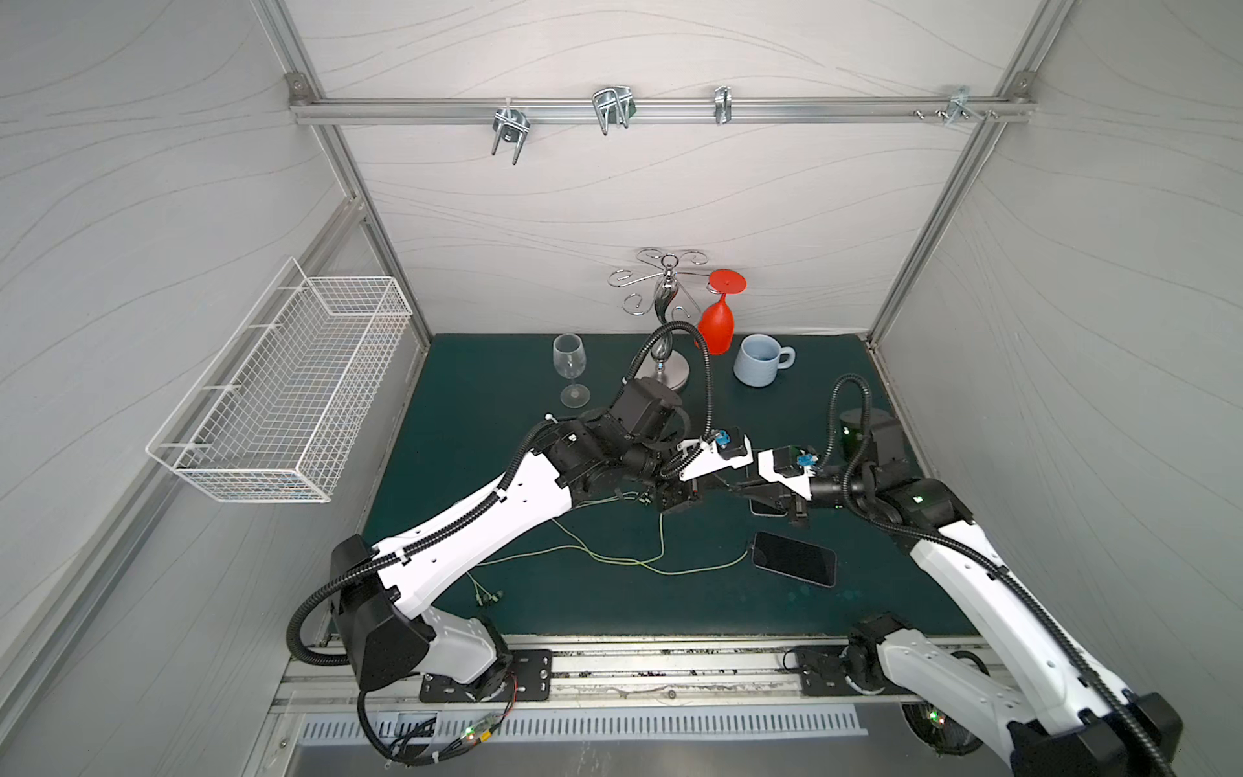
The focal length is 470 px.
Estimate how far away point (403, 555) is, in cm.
42.1
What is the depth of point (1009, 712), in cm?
48.0
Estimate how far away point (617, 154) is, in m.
0.91
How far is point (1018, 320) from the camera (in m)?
0.82
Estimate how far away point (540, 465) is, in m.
0.49
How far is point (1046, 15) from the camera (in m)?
0.73
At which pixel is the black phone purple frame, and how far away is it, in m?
(766, 553), 0.882 m
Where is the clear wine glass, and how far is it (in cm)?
(568, 351), 99.0 cm
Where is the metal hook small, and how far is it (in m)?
(722, 107), 0.799 m
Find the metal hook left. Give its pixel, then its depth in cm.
(509, 124), 81.4 cm
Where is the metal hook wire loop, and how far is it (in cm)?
(611, 106), 78.8 cm
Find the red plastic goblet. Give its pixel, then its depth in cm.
(716, 323), 98.6 cm
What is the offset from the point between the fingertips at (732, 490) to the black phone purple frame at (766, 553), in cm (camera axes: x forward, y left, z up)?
19.6, -10.4, -16.2
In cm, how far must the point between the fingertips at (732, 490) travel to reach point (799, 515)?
10.5
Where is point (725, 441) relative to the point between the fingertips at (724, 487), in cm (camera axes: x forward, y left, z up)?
-11.3, 2.1, 7.9
